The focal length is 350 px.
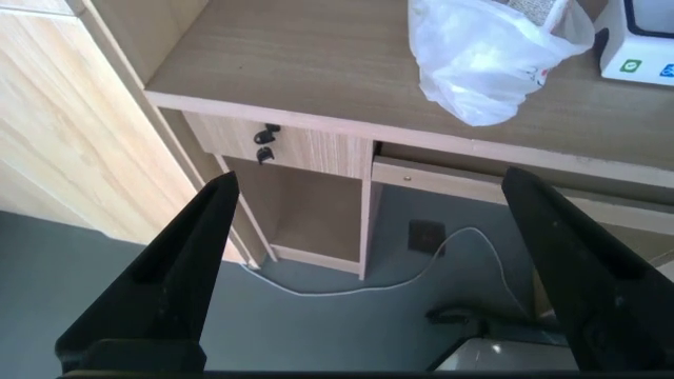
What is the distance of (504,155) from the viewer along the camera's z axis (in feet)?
1.398

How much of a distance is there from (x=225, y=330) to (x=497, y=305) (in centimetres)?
80.1

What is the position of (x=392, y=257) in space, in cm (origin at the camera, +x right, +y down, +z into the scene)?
(17.5, 20.5, 110.1)

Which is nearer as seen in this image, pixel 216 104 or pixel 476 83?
pixel 476 83

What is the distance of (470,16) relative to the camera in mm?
365

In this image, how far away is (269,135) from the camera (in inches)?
19.29

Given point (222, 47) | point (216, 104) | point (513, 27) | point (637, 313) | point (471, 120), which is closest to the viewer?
point (637, 313)

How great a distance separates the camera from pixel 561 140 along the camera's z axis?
1.357 ft

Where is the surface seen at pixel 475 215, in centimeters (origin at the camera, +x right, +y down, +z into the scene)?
(46.8, 7.6, 116.6)

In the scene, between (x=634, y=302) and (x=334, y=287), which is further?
(x=334, y=287)

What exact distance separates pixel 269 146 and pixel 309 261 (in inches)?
24.27

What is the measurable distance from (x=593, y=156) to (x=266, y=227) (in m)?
0.752

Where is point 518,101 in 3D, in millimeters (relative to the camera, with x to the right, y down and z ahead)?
(212, -107, 402)

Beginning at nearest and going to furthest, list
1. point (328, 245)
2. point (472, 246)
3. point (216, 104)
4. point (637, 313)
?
point (637, 313)
point (216, 104)
point (328, 245)
point (472, 246)

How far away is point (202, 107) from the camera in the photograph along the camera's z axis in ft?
1.559

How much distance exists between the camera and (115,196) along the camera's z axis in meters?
0.796

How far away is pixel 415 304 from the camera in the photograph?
1024 millimetres

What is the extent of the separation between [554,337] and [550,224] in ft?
3.612

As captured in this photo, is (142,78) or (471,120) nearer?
(471,120)

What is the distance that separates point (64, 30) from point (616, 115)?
0.675m

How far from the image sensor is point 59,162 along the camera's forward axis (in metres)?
0.697

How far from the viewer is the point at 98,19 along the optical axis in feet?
1.290

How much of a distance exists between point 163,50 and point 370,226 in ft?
1.748
